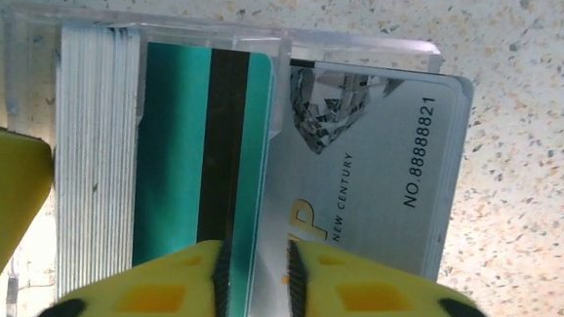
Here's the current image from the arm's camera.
Sliding the teal card at (x=184, y=162) straight sideways out of the frame, which way is the shorter trip, right or left?
Options: right | left
Answer: left
Could the gripper sweep through the whole right half of the photo and hit the part of the box at (x=184, y=25)?
Options: yes | no
Answer: no
